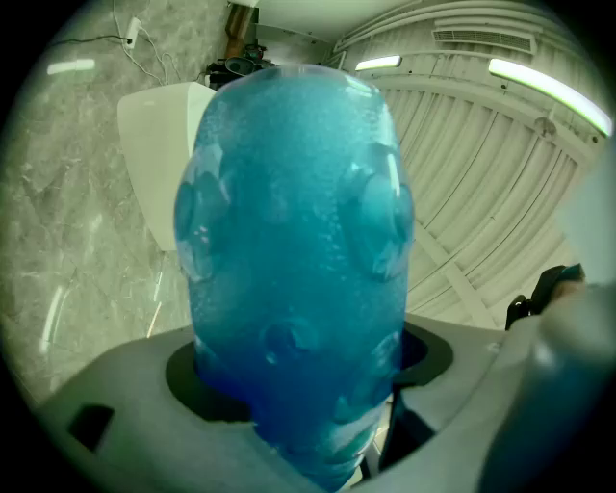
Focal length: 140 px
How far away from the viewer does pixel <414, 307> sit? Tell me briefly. Somewhere near 1.62 m.
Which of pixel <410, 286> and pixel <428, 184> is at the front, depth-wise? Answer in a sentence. I'd say pixel <428, 184>.
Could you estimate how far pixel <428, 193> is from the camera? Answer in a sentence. Its depth is about 1.40 m.
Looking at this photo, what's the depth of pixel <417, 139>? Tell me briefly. 1.38 m, roughly.
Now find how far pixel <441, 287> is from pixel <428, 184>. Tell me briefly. Looks like 1.22 m.
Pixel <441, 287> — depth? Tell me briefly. Roughly 1.31 m.
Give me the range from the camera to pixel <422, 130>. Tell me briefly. Maybe 1.29 m.
